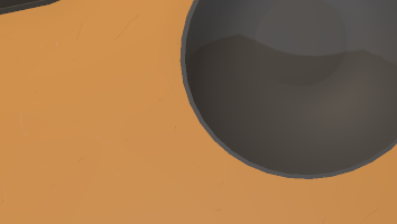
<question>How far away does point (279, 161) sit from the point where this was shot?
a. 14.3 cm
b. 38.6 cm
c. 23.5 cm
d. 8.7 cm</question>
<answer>b.</answer>
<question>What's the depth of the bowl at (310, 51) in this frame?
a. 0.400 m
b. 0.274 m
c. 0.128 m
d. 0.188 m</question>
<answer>a.</answer>
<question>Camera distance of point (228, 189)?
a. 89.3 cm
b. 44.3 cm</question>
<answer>b.</answer>
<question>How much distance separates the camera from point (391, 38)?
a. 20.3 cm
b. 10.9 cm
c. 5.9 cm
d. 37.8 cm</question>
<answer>d.</answer>
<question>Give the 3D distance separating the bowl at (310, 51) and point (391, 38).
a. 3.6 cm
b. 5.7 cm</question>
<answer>b.</answer>
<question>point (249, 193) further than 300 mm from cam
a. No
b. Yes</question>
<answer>b.</answer>
